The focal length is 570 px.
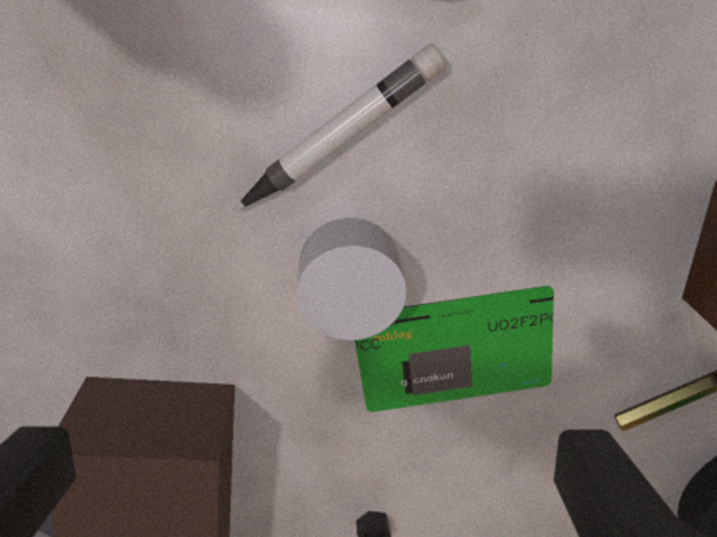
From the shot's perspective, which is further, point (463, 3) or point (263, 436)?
point (263, 436)

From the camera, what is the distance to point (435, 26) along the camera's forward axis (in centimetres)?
18.6

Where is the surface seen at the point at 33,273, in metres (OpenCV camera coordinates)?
(-0.124, 0.002, 0.222)

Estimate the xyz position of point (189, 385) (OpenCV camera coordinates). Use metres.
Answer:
(-0.073, 0.050, 0.249)

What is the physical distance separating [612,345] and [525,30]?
145 mm

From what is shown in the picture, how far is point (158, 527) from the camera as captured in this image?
0.230 meters

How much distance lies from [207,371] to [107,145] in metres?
0.102

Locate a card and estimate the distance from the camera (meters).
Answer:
(459, 350), 0.250 meters

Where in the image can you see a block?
(148, 488)

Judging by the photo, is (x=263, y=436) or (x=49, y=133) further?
(x=263, y=436)

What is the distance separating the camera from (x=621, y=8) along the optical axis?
0.186 m

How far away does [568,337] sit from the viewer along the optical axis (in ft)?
0.823

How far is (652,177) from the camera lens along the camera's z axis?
0.216 metres

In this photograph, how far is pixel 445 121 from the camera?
20.2cm

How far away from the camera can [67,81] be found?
189 millimetres

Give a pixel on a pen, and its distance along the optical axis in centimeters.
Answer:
(348,123), 19.1 centimeters

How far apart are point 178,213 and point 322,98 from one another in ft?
0.226

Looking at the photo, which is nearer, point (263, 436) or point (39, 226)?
point (39, 226)

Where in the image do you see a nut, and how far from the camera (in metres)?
(373,529), 0.303 metres

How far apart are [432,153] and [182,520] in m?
0.172

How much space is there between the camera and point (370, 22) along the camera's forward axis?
185mm

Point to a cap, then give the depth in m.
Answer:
(350,280), 0.203 m
